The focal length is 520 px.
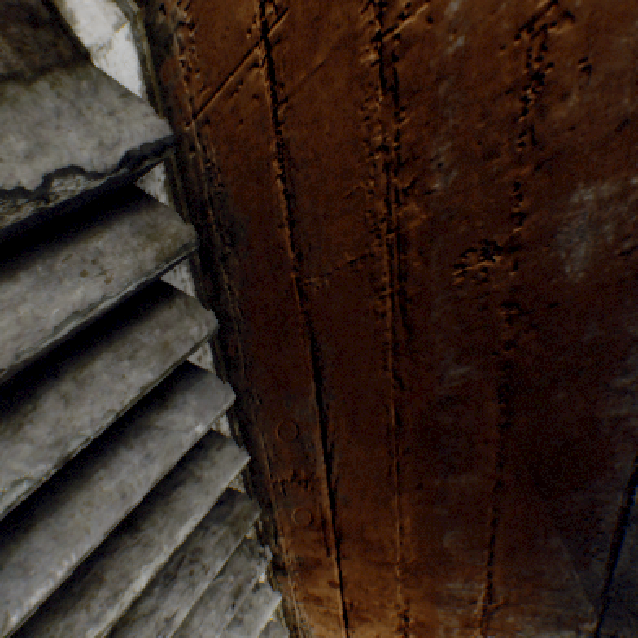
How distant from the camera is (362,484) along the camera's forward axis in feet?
5.70

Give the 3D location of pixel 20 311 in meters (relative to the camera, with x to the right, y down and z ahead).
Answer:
(-0.66, -0.02, 1.11)

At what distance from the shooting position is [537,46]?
0.81m

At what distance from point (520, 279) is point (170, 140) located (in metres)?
0.92

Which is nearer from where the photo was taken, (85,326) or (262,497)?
(85,326)

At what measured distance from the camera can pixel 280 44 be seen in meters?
1.03

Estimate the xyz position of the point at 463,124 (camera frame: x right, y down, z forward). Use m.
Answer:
(0.26, -0.36, 0.94)

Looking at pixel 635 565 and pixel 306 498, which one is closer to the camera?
pixel 635 565

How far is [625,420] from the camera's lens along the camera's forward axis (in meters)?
1.12

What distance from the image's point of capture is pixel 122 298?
1.32 metres

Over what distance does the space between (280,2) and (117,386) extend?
103 cm

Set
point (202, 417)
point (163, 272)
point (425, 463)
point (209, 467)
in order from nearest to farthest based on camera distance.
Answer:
point (163, 272), point (425, 463), point (202, 417), point (209, 467)

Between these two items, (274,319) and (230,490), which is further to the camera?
(230,490)

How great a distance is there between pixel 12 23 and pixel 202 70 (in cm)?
46

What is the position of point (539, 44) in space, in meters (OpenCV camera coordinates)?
(0.35, -0.44, 0.81)

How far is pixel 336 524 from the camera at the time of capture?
6.43 ft

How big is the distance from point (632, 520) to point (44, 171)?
1491mm

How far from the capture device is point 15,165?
39.8 inches

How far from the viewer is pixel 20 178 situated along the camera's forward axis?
1012 millimetres

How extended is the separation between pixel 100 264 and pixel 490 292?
0.92 metres

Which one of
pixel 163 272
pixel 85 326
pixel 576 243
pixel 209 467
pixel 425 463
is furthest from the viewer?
pixel 209 467

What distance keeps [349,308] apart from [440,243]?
1.07ft

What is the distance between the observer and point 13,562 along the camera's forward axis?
1.30 metres
